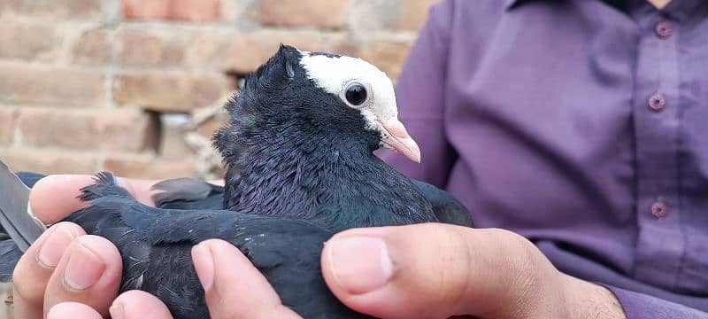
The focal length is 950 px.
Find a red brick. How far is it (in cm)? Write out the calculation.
Pixel: (88, 129)
Edge pixels: (18, 126), (156, 131)
Size in the image = √((156 − 18)² + (131 − 126)²) = 138 px
True size ≈ 22.0 cm
Distance = focal length × true size ÷ size in the image = 950 × 22.0 ÷ 138 = 151.4 cm
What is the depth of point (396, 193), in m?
0.933
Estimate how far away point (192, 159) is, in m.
1.540
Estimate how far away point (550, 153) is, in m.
1.168
